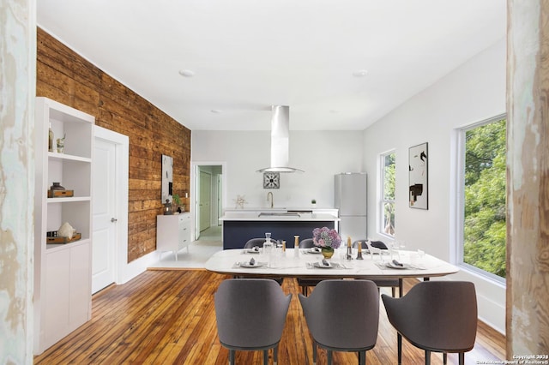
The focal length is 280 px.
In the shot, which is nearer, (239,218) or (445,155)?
(445,155)

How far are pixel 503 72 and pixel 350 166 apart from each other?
4.46m

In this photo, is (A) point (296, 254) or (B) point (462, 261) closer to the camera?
(A) point (296, 254)

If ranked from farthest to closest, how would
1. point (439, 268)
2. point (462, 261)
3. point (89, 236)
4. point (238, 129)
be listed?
point (238, 129) → point (462, 261) → point (89, 236) → point (439, 268)

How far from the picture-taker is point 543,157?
0.58 m

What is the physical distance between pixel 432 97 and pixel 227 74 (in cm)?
269

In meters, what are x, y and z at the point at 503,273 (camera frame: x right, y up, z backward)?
(2.17, -0.87, -2.67)

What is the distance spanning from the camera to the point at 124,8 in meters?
2.22

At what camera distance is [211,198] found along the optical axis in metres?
9.98

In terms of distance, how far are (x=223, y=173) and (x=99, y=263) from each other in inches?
148

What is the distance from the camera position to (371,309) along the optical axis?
5.52 ft

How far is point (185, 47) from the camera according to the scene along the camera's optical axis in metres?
2.82

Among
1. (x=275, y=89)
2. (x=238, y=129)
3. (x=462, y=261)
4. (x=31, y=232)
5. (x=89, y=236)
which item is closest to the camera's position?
(x=31, y=232)

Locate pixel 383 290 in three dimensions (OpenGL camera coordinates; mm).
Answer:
(1406, -1395, -3623)

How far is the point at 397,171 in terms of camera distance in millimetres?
4812

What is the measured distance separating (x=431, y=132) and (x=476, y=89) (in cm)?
89

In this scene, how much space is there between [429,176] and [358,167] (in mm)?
3239

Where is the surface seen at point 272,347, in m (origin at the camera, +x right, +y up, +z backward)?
(-0.01, -1.01, -1.72)

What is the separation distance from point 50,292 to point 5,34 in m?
2.41

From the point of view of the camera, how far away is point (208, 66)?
3256 millimetres

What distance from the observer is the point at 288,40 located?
268 centimetres

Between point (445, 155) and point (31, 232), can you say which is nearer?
point (31, 232)

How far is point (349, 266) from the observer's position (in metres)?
2.27
